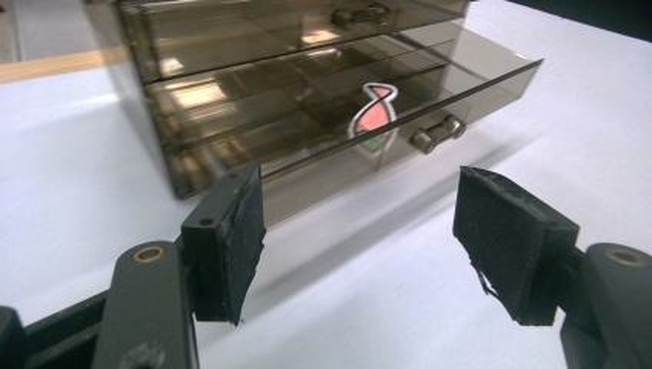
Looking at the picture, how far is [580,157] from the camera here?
0.826 ft

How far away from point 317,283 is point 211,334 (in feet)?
0.17

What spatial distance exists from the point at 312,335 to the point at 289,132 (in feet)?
0.38

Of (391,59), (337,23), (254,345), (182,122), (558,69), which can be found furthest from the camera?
(558,69)

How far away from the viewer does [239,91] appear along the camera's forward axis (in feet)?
0.56

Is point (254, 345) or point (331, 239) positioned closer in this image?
point (254, 345)

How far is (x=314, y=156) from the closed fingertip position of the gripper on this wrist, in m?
0.03

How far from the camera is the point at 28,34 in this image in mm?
1934

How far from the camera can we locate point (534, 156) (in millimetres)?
249

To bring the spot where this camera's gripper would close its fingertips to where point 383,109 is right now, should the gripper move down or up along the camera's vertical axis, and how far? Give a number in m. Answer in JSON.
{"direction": "up", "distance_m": 0.045}

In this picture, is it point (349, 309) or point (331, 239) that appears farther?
point (331, 239)

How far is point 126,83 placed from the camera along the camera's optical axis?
6.86 inches

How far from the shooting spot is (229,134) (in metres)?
0.18

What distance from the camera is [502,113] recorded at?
0.968 feet

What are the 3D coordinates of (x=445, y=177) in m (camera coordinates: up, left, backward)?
(0.005, -0.080, -0.223)

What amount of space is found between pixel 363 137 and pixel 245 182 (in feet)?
0.22

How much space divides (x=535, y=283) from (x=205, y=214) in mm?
75

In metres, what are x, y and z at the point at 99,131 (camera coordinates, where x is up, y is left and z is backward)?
(0.038, 0.162, -0.236)

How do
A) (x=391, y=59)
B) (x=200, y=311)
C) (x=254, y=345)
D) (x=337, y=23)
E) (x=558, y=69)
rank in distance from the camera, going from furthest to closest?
(x=558, y=69) > (x=391, y=59) > (x=337, y=23) > (x=254, y=345) > (x=200, y=311)

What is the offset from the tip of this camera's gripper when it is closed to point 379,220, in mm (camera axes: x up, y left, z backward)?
(-19, -20, -80)

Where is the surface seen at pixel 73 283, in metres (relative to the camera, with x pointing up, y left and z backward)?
(-0.045, 0.115, -0.151)

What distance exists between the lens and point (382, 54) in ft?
0.72

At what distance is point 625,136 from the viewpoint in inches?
11.05

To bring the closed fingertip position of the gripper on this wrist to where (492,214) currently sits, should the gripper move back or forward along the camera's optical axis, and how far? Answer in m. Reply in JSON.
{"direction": "back", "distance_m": 0.023}

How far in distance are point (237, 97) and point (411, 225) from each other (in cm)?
11.8

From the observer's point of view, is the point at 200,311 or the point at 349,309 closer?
the point at 200,311
